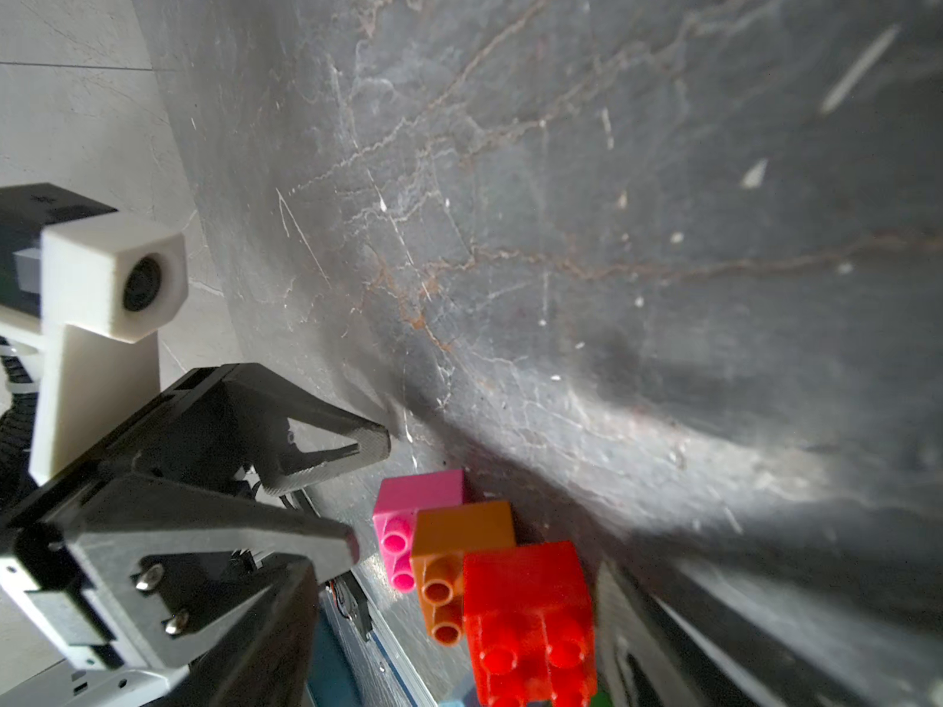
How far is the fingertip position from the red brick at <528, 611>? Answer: 1.9 cm.
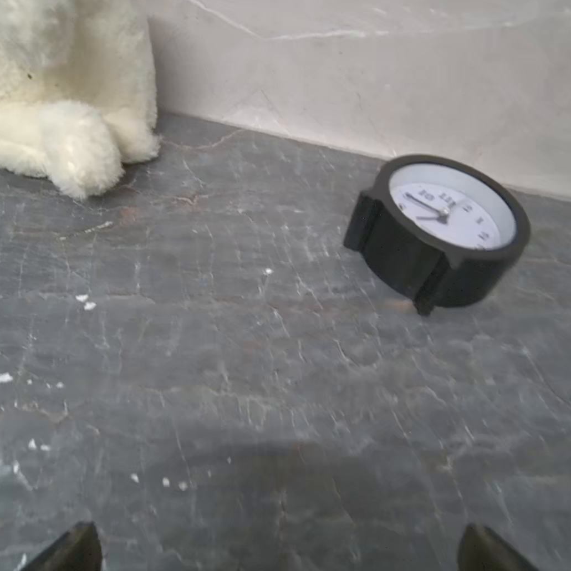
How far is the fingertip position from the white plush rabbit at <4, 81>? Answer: 27.8 cm.
